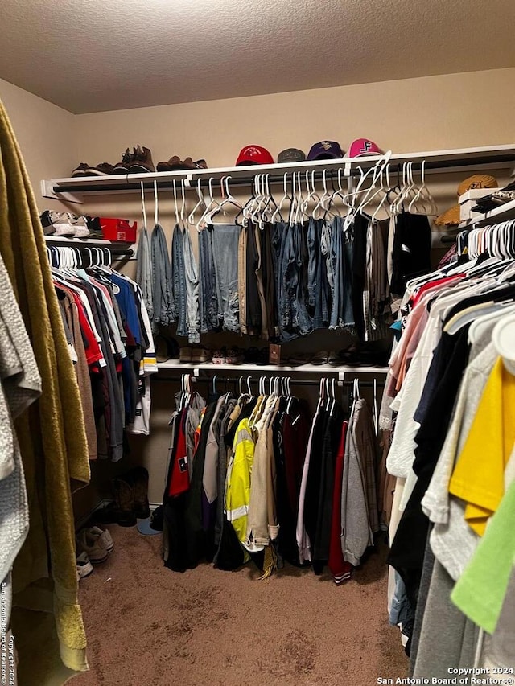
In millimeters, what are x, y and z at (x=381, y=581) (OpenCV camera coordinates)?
(622, 1191, 2328)

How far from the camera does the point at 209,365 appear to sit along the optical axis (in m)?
2.63

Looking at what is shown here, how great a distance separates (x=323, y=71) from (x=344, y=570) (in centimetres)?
253

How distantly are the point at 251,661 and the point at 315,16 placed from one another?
102 inches

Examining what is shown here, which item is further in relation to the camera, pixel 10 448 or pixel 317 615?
pixel 317 615

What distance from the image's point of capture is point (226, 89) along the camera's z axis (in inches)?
101

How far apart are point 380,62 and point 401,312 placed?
4.25 ft

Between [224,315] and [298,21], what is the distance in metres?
1.33

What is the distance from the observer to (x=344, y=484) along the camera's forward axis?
90.4 inches

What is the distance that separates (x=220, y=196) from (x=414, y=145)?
3.67 ft

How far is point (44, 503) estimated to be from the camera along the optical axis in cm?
82

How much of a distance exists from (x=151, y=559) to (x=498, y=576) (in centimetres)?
226

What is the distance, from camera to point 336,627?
6.66 ft

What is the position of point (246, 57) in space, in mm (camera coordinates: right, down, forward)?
(-51, -1344, 2189)

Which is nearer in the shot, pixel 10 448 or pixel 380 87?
pixel 10 448

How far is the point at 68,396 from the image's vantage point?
823mm

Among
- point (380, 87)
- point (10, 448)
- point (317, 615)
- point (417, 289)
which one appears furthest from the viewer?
point (380, 87)

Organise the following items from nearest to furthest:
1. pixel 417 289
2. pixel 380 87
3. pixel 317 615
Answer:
pixel 417 289 → pixel 317 615 → pixel 380 87

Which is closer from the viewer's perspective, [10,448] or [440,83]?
[10,448]

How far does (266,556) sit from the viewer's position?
2410 mm

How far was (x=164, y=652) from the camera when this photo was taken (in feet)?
6.28

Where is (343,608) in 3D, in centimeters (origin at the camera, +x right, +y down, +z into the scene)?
(40, 123, 215)

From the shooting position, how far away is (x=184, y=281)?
2510mm
